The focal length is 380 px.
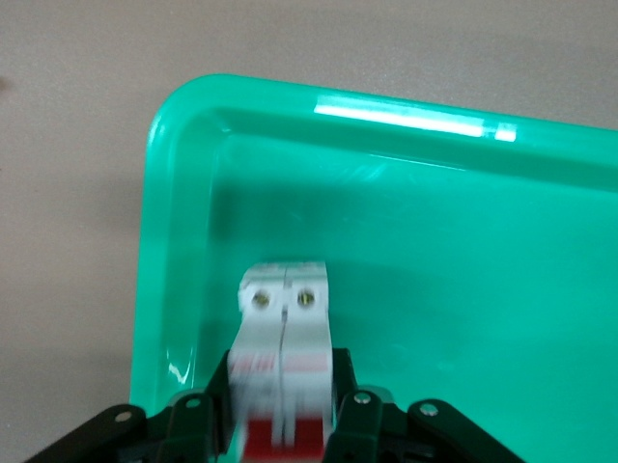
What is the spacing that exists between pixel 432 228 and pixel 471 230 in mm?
20

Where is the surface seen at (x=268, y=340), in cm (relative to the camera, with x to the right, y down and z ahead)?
(-1.6, 4.0, 14.1)

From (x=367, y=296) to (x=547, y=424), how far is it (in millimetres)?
128

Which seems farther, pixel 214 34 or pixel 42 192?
pixel 42 192

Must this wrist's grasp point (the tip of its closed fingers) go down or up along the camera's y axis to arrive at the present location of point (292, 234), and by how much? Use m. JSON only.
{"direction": "up", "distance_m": 0.059}

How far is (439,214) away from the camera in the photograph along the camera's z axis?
0.627 feet

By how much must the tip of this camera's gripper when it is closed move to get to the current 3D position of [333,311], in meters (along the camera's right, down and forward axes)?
(0.023, -0.017, 0.042)

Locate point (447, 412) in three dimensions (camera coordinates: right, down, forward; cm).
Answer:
(3.9, 5.2, 10.7)

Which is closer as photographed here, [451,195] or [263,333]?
[263,333]

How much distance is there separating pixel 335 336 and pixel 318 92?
12.9 cm

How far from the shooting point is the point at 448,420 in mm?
103

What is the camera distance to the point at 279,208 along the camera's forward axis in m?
0.197

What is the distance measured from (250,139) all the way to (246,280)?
0.235 ft

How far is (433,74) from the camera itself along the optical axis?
0.589 feet

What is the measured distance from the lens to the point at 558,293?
0.195 metres

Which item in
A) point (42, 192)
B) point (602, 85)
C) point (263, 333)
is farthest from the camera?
point (42, 192)

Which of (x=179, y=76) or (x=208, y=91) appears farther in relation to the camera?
(x=179, y=76)

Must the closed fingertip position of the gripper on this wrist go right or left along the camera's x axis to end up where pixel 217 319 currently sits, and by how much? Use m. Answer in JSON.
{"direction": "left", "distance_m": 0.042}

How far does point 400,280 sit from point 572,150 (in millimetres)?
97

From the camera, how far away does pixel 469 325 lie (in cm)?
20.2

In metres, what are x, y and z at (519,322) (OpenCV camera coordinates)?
(0.112, 0.048, 0.200)

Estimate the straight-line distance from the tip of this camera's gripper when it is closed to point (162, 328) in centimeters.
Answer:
7.1

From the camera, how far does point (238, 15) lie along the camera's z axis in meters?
0.181

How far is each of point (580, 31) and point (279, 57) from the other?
0.462 feet

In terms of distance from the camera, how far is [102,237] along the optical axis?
0.690 feet

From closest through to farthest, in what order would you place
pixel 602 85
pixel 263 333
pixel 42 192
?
pixel 263 333 < pixel 602 85 < pixel 42 192

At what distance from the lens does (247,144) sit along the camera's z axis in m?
0.189
